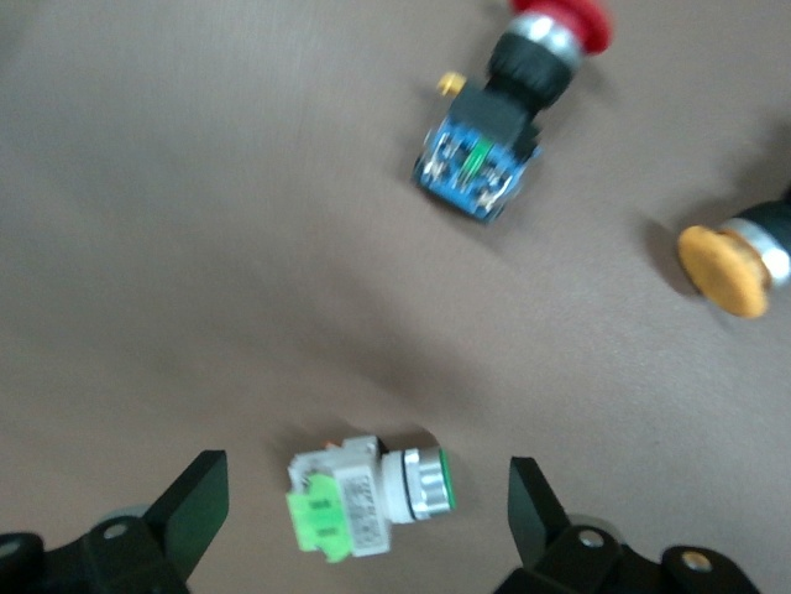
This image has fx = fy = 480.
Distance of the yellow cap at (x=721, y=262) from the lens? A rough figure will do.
roughly 16 cm
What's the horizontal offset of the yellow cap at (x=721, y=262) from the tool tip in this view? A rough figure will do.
right 12 cm
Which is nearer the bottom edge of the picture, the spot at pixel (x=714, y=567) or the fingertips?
the spot at pixel (x=714, y=567)
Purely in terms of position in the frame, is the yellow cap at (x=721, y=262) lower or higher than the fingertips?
higher
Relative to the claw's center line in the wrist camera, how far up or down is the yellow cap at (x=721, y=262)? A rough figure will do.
up 8 cm
